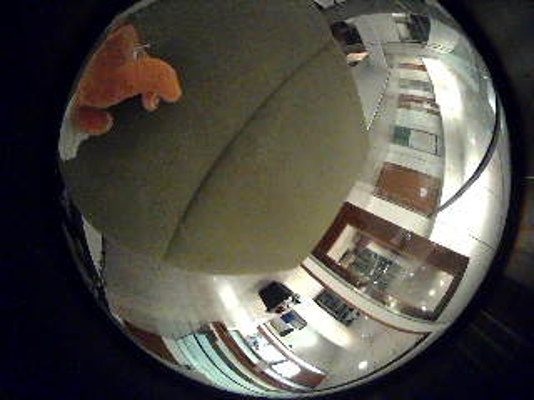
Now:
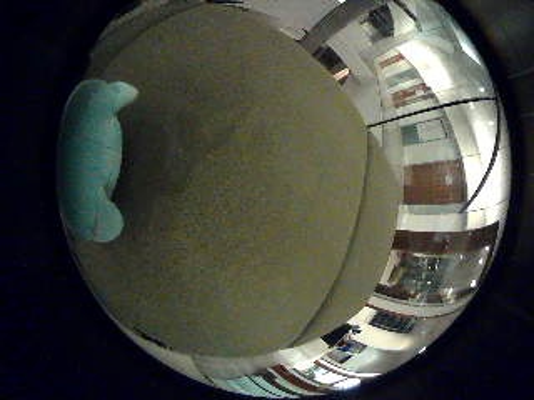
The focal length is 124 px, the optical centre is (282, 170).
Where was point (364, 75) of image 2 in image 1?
[379, 65]
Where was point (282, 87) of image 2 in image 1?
out of view
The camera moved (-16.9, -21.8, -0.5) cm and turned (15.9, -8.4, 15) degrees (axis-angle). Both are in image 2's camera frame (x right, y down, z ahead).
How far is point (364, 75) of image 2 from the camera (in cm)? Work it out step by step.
In image 1: (379, 65)
Lens distortion: too large to triangulate
Estimated depth ≈ 318.4 cm
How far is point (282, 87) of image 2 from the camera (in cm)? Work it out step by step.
In image 1: out of view, so can't triangulate
Estimated depth ≈ 16.1 cm
